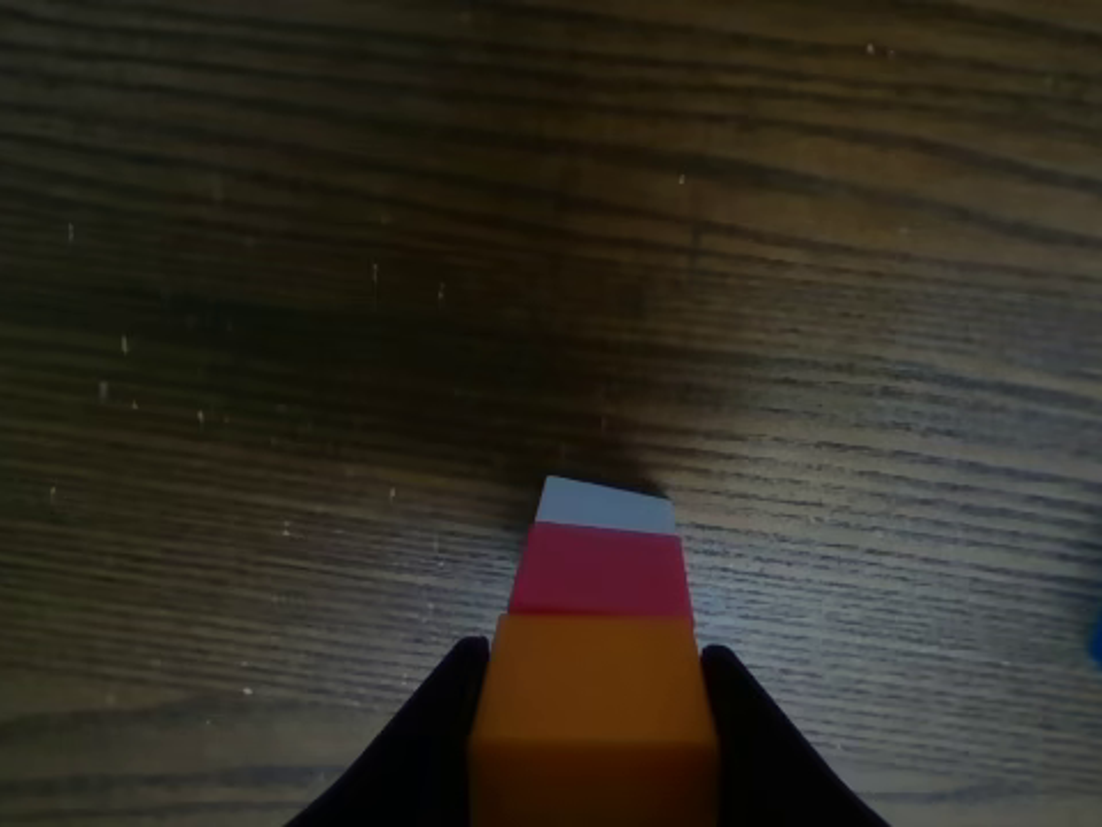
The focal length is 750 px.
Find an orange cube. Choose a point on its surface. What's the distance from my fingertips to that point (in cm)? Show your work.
Where the fingertips would meet: pixel (587, 691), depth ~ 9.6 cm
Orange cube: pixel (593, 745), depth ~ 7.7 cm
Ahead = object depth - fingertip depth = 7.7 - 9.6 = -1.9 cm
Right of the fingertips ~ 0.1 cm
Down from the fingertips ~ -0.2 cm
Straight-line distance = sqrt(ahead**2 + right**2 + down**2) = sqrt((-1.9)**2 + 0.1**2 + (-0.2)**2) = 1.9 cm
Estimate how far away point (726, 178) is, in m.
0.135
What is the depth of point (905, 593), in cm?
15.5
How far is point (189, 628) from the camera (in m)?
0.165
